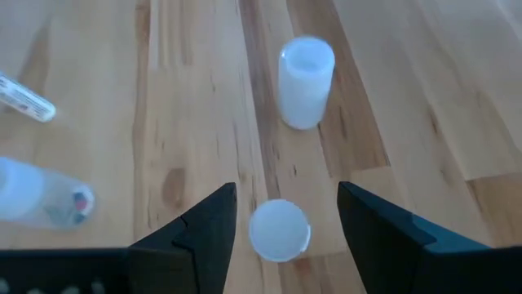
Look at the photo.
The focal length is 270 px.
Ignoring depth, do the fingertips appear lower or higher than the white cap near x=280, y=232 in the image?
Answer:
higher
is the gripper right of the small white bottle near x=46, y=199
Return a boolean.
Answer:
true
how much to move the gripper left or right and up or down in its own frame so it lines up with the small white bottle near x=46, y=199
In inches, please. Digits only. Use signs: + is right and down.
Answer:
-5.4, 1.0
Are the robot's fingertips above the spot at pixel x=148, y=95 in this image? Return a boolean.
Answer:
false
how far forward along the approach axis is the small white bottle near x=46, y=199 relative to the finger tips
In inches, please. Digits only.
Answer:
1.3
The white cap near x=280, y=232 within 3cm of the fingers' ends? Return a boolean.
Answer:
true
